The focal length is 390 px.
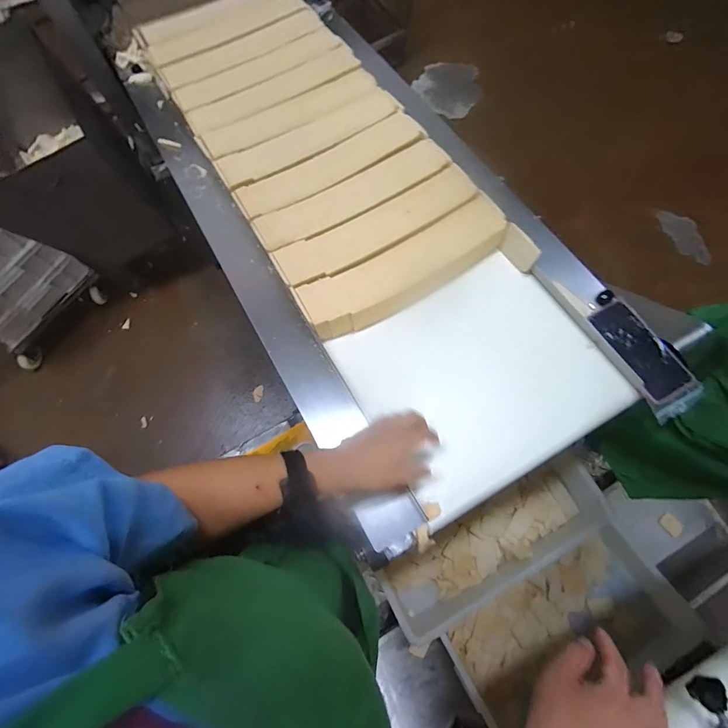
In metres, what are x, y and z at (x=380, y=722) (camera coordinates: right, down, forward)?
(0.010, 0.217, 0.236)

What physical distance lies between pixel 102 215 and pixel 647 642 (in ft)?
7.518

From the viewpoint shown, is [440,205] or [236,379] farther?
[236,379]

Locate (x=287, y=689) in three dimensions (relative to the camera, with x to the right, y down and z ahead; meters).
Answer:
(-0.041, 0.175, 0.209)

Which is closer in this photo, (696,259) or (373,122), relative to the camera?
(373,122)

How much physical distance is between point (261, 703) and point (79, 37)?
1.287 meters

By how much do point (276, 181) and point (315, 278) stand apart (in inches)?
8.82

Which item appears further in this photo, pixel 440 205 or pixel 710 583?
pixel 710 583

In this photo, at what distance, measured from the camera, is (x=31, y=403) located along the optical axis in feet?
4.977

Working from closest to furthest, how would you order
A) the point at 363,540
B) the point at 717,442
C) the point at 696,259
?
the point at 363,540
the point at 717,442
the point at 696,259

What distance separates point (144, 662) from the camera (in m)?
0.169

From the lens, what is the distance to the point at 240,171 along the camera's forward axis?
712 millimetres

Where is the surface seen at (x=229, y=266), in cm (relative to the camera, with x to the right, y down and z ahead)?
(-23.5, -17.2, 68.2)

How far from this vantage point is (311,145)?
0.732m

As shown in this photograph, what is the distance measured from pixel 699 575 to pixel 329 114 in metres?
1.768

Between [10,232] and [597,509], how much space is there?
1.985m

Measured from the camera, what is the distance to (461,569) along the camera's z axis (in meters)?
1.103

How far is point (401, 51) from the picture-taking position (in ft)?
6.426

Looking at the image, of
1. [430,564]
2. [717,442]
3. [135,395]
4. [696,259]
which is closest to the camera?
[717,442]

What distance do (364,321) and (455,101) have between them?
2.066m

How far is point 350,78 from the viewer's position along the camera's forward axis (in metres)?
0.799

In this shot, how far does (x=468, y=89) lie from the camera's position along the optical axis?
6.885 feet

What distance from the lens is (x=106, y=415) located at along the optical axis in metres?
1.552
